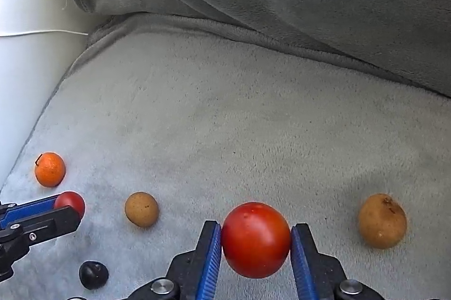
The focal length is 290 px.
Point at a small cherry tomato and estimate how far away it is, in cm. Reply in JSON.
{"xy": [254, 233], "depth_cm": 10.9}
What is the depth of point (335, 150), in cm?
18.6
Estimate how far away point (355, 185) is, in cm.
17.2
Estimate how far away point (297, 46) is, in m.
0.236
